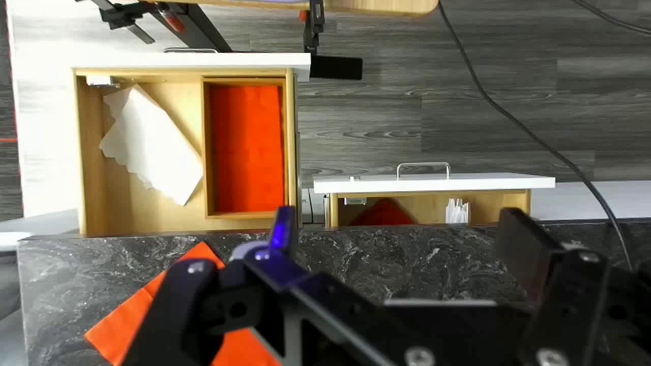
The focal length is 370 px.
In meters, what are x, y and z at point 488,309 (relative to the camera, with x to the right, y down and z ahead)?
(0.041, 0.032, 0.096)

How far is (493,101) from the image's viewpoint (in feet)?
5.064

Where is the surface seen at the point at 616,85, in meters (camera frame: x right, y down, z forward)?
(1.239, -0.425, 1.602)

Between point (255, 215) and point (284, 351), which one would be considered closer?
point (284, 351)

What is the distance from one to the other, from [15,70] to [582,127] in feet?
7.402

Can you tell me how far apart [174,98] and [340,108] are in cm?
87.2

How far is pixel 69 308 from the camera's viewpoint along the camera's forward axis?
59.2 cm

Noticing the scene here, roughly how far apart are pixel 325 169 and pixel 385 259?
3.067ft

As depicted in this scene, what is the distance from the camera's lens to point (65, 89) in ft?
4.547

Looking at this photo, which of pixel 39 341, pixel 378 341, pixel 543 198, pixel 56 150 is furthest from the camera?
pixel 56 150

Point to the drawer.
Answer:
(291, 126)

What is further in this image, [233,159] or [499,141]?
[499,141]

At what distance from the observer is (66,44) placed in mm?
1367

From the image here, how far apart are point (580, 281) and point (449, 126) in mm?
1546

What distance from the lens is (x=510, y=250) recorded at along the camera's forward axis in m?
0.149

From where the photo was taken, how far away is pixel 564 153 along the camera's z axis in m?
1.611

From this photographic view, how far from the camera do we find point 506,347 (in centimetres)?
8.2

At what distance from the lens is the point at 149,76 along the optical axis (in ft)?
2.180
